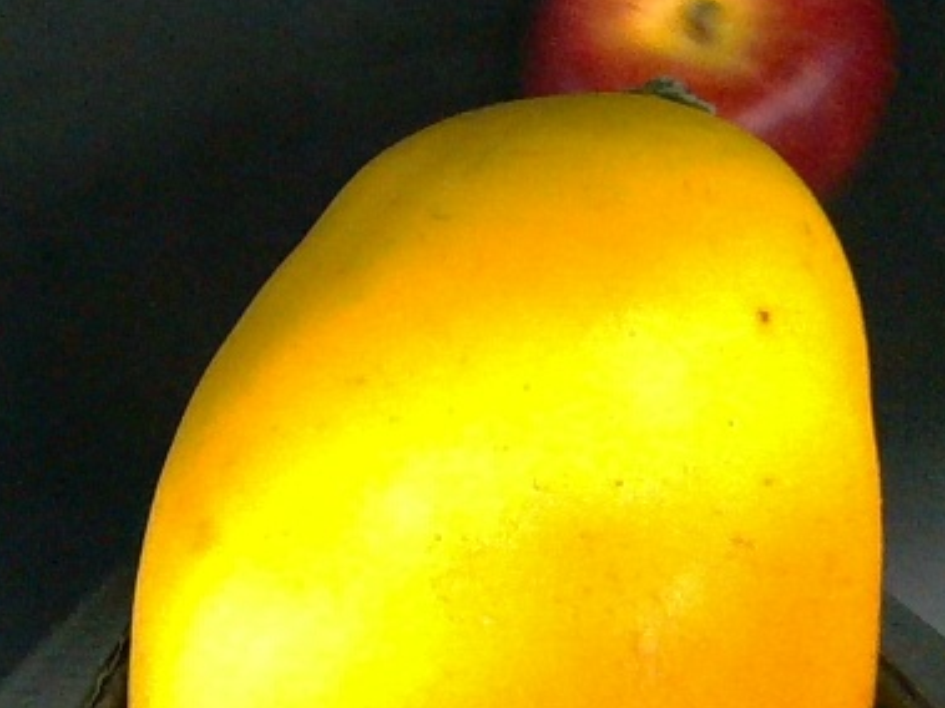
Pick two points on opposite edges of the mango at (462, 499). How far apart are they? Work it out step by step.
Real size ≈ 5.5 cm
Opposite edges: (155, 499), (881, 499)
Size in pixels = 881 - 155 = 726 px
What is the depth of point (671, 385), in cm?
6.7
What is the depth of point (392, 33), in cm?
29.9
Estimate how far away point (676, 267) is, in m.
0.069
